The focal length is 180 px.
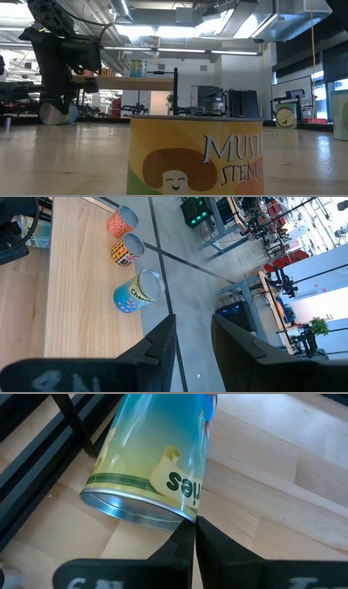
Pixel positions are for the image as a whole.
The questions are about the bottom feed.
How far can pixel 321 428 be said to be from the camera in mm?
203

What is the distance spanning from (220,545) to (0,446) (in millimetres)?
181

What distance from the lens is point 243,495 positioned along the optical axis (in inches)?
6.29

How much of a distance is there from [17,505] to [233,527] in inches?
6.30

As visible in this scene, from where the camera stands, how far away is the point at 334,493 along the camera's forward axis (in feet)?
0.574

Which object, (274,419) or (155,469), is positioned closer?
(155,469)

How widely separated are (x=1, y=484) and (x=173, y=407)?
0.122 meters

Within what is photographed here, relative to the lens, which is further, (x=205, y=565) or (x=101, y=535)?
(x=101, y=535)

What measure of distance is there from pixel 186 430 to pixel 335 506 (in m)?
0.173

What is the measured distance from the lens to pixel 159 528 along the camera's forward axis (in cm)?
13.3

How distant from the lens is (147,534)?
0.136 m

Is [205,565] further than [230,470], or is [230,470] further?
[230,470]

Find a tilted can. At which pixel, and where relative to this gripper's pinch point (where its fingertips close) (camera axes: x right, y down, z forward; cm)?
(158, 454), offset (-1.9, -3.9, -1.8)

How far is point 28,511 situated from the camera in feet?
0.412

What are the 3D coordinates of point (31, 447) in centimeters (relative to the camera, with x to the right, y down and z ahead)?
(-10.4, -3.3, 12.5)

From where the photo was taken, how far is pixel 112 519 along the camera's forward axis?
136 mm

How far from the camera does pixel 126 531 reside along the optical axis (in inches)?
5.31

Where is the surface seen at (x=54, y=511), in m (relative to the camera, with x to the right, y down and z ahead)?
(-0.092, 0.014, 0.132)
